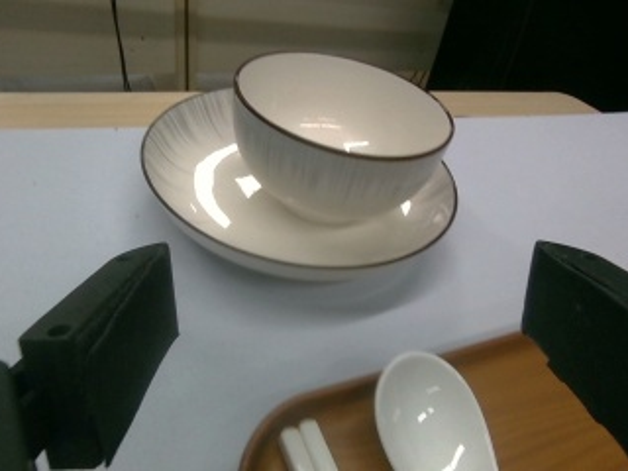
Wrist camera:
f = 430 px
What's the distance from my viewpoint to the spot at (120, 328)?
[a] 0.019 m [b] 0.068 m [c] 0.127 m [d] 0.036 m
[b]
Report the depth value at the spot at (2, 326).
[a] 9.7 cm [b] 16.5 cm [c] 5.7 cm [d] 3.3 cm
[b]
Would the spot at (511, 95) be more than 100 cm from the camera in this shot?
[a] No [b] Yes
[a]
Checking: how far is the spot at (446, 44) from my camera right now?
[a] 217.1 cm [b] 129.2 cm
[b]
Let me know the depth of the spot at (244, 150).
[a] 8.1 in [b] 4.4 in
[a]
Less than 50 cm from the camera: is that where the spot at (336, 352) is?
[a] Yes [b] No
[a]
